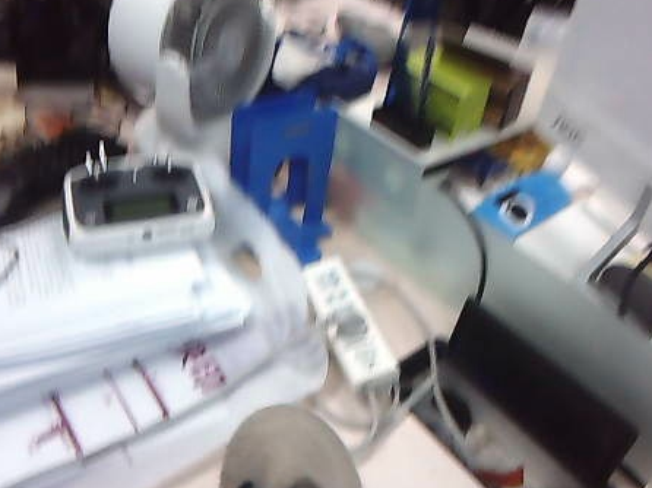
Out of the spot at column 59, row 447 and the spot at column 9, row 101, which one is the farther away? Format: JSON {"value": "spot at column 9, row 101"}
Please report the distance between the lens and the spot at column 309, row 322. (Unit: cm) No need to be exact. Format: JSON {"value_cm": 84}
Are the camera and the spot at column 512, row 222 separated by more than 200 centimetres? Format: JSON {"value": false}
Estimate how far from the lens the spot at column 122, row 8 is. (Unit: cm) No need to be exact. Format: JSON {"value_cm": 91}
Please compare the spot at column 604, row 254 and the spot at column 12, row 341 and say which is nearer to the camera. Format: JSON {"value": "spot at column 12, row 341"}
What's the 3D distance the spot at column 309, row 322 to the spot at column 9, row 101? (Unit: cm) No need to be exact. Format: JSON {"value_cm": 62}
